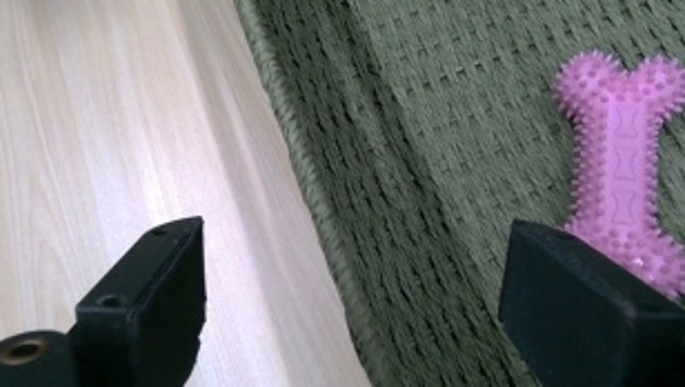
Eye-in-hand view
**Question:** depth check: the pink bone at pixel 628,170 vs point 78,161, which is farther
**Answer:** Point 78,161 lies farther out.

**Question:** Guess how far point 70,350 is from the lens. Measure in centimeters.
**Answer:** The camera is 6.3 cm from point 70,350.

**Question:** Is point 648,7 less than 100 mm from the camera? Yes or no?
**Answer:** No

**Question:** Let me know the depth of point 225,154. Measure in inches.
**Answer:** 11.1 in.

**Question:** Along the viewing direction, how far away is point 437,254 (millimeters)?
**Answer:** The depth is 248 mm.

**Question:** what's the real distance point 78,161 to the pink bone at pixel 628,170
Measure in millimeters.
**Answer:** They're about 299 mm apart.

